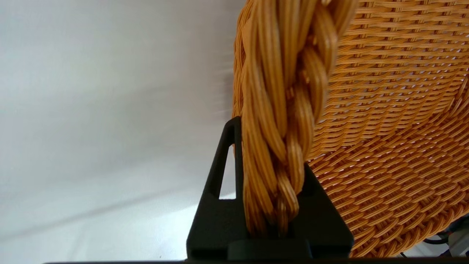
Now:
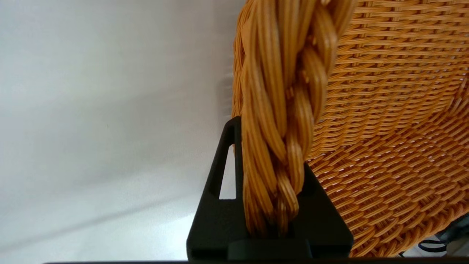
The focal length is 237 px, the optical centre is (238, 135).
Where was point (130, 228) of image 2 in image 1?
[127, 221]
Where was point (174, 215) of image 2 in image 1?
[171, 208]
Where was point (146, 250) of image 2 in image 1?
[142, 244]
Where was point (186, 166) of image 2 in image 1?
[184, 158]
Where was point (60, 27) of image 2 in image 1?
out of view
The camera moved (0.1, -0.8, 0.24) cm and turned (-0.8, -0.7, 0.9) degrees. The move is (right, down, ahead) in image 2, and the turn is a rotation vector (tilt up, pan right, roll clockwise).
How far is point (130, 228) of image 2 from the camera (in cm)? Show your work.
Match in image 1: (127, 221)
Lens distortion: small
Without the rotation = (127, 221) rotated by (0.8, 0.7, -0.9) degrees = (132, 218)
Shift in y = 218 - 228 = -10 px
Pixels from centre = 218 - 135 = 83 px
Depth = (focal length * move down - pixels from centre * move ahead) / shift = (237 * (-0.8) - 83 * 0.24) / (-10) = (-189.6 - 19.92) / (-10) = -209.52 / (-10) = 21.0 cm
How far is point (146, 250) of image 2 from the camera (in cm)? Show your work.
Match in image 1: (142, 244)
Lens distortion: small
Without the rotation = (142, 244) rotated by (0.8, 0.7, -0.9) degrees = (148, 241)
Shift in y = 241 - 250 = -9 px, too small to triangulate
Estimated depth: about 23.5 cm
